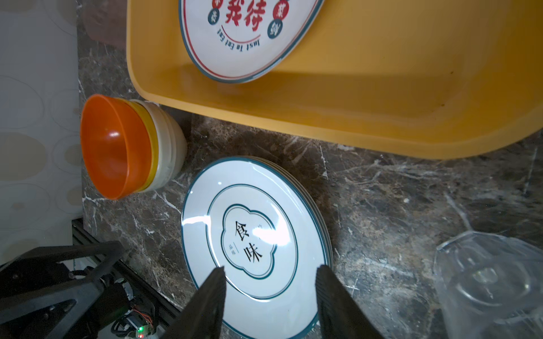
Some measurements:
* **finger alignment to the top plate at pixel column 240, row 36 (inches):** left 1.3 and up 4.6
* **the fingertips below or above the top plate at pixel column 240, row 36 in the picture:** below
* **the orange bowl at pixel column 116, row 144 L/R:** left
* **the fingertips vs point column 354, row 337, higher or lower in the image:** higher
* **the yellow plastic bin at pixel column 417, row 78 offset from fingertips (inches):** right 4.8, up 3.1 and forward 4.2
